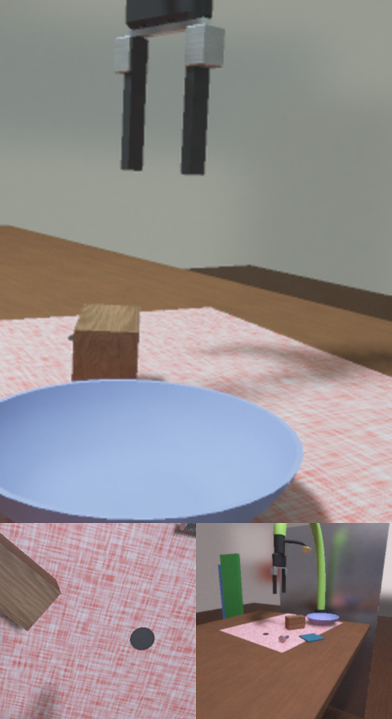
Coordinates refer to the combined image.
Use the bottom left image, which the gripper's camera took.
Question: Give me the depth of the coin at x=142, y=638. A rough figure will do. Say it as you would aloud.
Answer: thirty-five centimetres

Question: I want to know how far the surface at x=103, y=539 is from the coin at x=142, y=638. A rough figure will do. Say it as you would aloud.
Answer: eleven centimetres

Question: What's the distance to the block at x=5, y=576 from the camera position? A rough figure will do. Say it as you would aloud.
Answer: twenty-five centimetres

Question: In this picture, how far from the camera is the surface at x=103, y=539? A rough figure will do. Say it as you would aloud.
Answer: thirty-two centimetres

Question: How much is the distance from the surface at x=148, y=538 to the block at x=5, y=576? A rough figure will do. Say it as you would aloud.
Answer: fourteen centimetres

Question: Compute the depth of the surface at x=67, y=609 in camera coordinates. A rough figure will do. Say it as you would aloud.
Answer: thirty-three centimetres

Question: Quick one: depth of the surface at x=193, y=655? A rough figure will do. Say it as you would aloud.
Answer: thirty-seven centimetres

